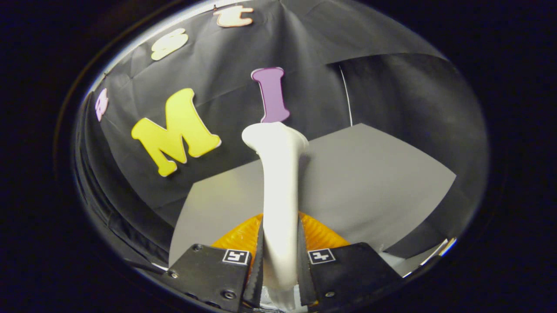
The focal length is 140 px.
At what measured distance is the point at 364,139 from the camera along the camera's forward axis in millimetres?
294

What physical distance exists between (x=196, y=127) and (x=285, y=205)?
51.6 cm

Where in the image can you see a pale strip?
[441, 248]

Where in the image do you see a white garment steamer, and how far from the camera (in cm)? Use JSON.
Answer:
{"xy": [278, 182], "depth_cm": 13.8}

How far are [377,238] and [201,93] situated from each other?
0.651 meters

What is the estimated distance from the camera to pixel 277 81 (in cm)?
51.1

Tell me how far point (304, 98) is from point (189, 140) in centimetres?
53.3

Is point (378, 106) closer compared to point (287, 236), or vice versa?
point (287, 236)

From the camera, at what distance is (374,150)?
241 mm

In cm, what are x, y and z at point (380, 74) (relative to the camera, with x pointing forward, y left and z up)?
(28.8, -32.7, 32.5)

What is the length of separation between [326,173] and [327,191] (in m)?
0.045

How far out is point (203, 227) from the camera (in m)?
0.189

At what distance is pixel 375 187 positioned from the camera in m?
0.166

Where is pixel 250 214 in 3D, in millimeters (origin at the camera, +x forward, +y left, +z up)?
(198, 49, -99)

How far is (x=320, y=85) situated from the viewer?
1.693 feet

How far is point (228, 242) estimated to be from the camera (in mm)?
79

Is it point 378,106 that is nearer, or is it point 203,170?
point 378,106

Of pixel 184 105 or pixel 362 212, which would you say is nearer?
pixel 362 212

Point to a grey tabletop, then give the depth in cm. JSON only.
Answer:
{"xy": [370, 182], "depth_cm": 17.8}

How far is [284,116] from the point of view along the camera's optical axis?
0.613 meters
